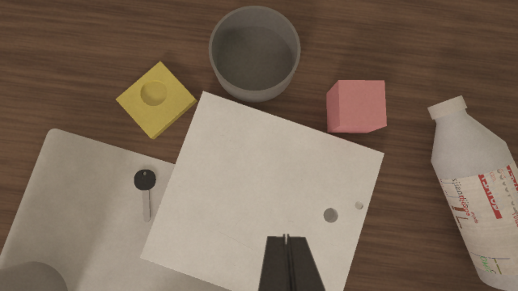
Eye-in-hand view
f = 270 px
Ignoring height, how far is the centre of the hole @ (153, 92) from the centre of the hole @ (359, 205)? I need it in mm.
243
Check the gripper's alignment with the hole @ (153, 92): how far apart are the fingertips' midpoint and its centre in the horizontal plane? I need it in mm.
167
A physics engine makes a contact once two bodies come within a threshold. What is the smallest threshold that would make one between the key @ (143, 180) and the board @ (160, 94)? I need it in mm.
33
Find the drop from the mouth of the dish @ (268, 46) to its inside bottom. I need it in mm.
32
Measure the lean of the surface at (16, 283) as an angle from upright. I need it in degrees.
5
